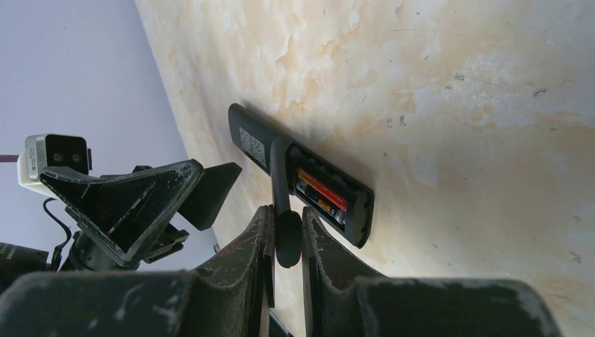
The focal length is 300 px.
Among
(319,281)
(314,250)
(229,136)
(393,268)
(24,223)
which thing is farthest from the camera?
(24,223)

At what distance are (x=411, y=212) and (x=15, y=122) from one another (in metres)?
0.652

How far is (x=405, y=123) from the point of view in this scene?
0.118 m

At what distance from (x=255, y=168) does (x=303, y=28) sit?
0.153 metres

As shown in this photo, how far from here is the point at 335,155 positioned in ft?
0.545

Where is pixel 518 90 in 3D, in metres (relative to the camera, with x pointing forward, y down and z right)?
(0.082, -0.022, 0.060)

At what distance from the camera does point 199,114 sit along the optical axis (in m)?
0.401

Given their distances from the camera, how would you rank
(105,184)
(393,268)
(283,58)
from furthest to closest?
1. (105,184)
2. (283,58)
3. (393,268)

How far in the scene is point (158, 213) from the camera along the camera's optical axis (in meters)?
0.221

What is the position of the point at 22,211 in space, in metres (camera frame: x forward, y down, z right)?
(0.522, 0.072, -0.478)

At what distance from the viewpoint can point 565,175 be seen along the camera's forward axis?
7.9 centimetres

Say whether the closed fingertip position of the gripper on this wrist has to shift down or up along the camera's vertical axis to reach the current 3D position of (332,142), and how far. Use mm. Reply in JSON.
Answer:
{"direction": "up", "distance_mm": 36}

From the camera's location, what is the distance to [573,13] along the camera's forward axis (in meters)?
0.068

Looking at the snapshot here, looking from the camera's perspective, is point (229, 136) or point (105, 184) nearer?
point (105, 184)

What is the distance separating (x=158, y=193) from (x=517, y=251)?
21.4 centimetres

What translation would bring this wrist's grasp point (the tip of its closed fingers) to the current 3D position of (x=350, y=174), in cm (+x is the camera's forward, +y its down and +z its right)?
(1.1, -1.8, 3.2)

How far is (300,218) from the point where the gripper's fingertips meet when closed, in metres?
0.016

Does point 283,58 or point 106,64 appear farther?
point 106,64

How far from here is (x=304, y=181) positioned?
0.598 ft

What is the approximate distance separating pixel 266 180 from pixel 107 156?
0.457 meters

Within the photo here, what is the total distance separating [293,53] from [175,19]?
0.838 feet

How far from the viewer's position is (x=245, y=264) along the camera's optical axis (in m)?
0.079

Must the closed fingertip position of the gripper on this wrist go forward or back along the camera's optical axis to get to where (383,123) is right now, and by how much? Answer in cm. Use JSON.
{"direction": "back", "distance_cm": 2.1}

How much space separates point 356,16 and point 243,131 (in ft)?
0.432

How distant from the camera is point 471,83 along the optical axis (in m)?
0.092

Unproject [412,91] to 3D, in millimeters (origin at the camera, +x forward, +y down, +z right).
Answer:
(111, -29, 42)

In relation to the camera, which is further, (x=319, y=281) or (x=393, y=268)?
(x=393, y=268)
